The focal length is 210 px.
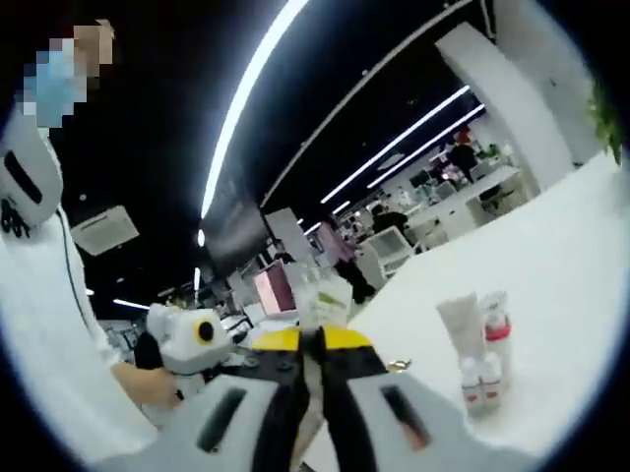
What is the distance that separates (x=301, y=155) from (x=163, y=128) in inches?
98.33

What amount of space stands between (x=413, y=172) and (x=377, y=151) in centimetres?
114.5

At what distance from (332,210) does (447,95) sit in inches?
163.77

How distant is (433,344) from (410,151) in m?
5.248

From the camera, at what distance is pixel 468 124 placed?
3573 mm

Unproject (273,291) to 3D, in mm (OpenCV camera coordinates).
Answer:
(-184, 260, 913)

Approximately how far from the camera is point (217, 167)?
2228 millimetres

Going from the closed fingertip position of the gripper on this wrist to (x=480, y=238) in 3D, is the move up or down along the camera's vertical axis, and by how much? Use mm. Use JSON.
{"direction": "up", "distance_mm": 40}

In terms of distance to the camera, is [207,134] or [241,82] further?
[207,134]

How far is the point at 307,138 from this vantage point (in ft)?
9.702

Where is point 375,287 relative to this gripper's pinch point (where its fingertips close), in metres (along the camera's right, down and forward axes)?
(0.974, 0.779, 2.965)

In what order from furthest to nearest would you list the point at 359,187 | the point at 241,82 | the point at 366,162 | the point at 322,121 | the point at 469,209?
1. the point at 359,187
2. the point at 366,162
3. the point at 322,121
4. the point at 469,209
5. the point at 241,82

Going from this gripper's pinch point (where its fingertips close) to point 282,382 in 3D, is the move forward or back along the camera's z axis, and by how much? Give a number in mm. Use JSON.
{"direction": "back", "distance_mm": 68}

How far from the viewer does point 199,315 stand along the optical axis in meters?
0.174

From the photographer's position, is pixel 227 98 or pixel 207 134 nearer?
pixel 227 98

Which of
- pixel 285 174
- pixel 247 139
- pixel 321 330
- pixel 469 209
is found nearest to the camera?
pixel 321 330

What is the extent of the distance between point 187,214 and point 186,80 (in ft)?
7.692

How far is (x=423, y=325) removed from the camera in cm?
46.9

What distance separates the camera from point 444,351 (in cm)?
32.1

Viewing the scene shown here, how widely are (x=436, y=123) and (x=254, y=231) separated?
541.9cm

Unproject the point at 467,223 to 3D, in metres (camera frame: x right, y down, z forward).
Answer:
(1.715, -0.126, 1.833)

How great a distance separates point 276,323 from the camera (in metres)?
0.854

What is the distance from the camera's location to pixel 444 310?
0.700 ft

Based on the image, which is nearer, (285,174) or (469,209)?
(469,209)

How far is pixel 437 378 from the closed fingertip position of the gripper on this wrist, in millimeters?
336

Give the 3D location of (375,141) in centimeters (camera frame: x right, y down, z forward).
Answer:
(135.0, -204.0, 400.6)

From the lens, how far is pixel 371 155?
447.3cm
